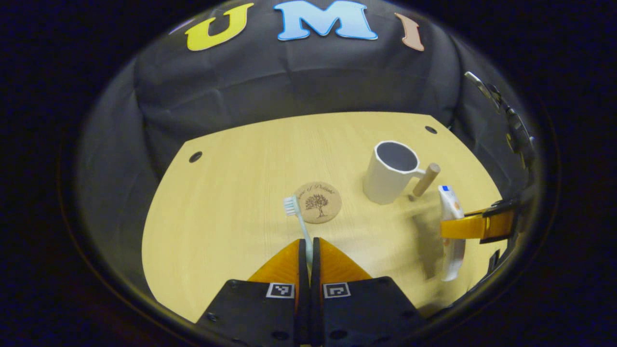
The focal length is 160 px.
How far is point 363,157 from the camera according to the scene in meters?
0.361

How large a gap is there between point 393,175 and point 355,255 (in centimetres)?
15.5

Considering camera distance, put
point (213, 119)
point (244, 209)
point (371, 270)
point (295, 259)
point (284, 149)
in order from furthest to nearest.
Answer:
point (213, 119)
point (284, 149)
point (244, 209)
point (371, 270)
point (295, 259)

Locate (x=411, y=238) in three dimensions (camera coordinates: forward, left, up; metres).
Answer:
(0.212, -0.183, -0.120)

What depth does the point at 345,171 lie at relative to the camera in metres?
0.331

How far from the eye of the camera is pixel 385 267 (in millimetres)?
187

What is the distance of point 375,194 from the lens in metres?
0.262

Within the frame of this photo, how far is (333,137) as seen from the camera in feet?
1.407

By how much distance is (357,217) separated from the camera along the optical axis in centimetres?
25.7

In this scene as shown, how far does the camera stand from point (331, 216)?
0.259 metres

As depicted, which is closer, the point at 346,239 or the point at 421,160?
the point at 346,239

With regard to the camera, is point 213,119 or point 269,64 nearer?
point 269,64

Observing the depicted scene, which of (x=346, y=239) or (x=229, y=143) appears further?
(x=229, y=143)

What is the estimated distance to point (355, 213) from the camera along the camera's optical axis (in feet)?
0.863

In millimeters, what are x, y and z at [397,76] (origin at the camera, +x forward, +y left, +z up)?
(457, -402, 527)

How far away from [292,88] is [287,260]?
0.662 metres

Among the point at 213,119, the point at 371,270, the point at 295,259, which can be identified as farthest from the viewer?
the point at 213,119

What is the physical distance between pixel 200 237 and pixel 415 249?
0.427 m

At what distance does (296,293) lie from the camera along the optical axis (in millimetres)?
62

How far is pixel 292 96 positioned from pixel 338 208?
1.831 ft

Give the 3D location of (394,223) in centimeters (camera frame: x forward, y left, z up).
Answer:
(23.7, -15.4, -9.1)

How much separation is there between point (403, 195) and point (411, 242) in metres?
0.113

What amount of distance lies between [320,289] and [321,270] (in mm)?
22
